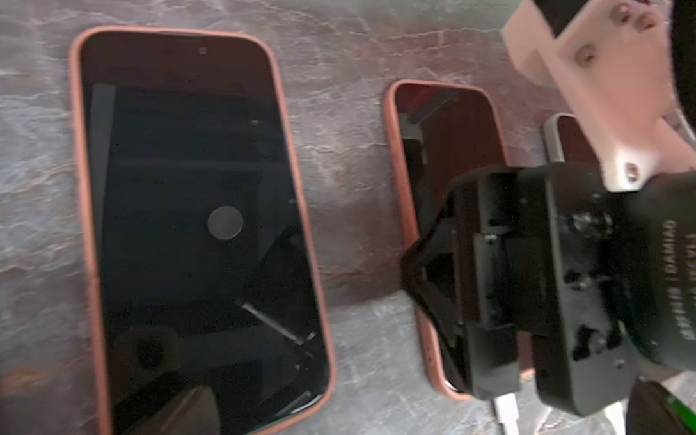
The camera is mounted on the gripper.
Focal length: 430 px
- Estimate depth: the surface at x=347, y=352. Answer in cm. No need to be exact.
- 19 cm
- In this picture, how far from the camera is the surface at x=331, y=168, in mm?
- 209 mm
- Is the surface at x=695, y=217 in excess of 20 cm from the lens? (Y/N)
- N
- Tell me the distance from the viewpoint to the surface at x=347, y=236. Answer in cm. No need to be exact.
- 20 cm
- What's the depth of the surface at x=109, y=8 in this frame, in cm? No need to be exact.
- 19 cm
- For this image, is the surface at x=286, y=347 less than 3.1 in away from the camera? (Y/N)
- N
